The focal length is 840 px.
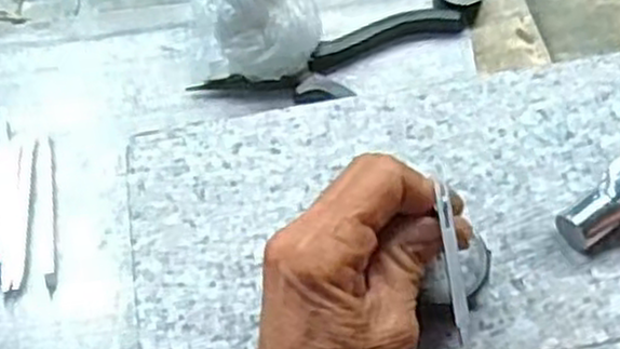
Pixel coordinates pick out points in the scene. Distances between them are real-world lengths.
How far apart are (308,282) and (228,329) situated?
0.081 meters

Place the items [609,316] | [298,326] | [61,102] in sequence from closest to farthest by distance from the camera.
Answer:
[298,326] < [609,316] < [61,102]

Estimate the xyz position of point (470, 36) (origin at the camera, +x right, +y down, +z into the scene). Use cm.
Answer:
(9.4, -8.0, 48.9)

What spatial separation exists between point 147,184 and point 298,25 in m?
0.142

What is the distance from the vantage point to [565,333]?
1.074ft

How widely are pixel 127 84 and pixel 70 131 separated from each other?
0.139 feet

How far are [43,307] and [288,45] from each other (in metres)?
0.188

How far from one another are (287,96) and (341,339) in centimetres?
22.8

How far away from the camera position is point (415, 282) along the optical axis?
0.951 feet

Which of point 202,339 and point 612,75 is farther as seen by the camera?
point 612,75

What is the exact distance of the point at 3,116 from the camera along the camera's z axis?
0.479 m

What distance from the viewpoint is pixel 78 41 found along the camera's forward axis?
503 mm

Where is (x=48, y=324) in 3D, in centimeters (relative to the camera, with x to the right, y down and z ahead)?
(-13.1, 7.5, 41.9)

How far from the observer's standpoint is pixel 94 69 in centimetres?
49.1

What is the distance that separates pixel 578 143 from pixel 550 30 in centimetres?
14.3

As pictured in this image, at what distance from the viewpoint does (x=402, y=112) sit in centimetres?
37.8

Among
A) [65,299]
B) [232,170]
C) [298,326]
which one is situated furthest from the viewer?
[65,299]

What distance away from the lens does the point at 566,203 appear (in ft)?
1.158

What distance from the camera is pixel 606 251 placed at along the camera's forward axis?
1.124 feet

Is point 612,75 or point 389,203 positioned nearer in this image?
point 389,203

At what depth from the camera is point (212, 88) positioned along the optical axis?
1.573 feet

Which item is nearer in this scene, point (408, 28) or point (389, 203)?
point (389, 203)

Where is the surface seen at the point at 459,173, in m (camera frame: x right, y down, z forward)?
(0.065, 0.000, 0.363)
